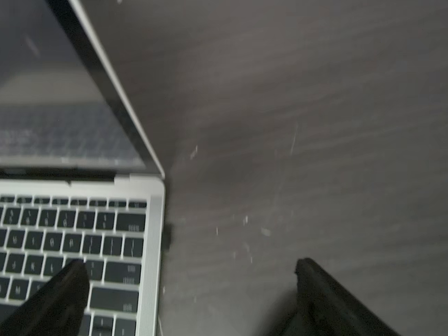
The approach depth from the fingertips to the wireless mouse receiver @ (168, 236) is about 3 in.
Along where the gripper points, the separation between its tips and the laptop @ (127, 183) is 4 in.
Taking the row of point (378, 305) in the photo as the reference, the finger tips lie above it.
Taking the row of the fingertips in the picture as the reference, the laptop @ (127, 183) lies above it.
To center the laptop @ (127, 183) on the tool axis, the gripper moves 3 in left and 2 in down.
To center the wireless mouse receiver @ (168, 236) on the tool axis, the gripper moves 1 in left and 3 in down.
